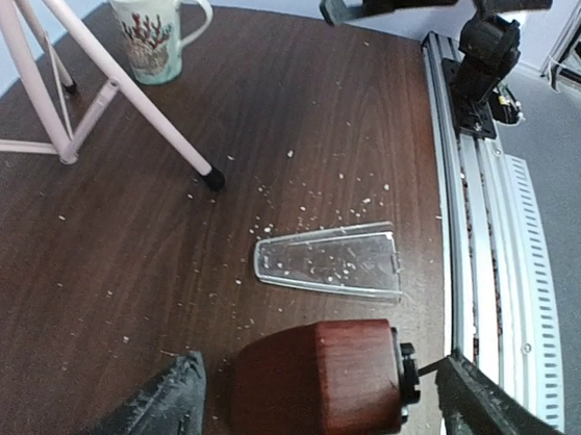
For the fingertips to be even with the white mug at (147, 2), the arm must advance 341 millimetres.
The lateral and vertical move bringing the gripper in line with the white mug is 211 millimetres to the left and 152 millimetres up.
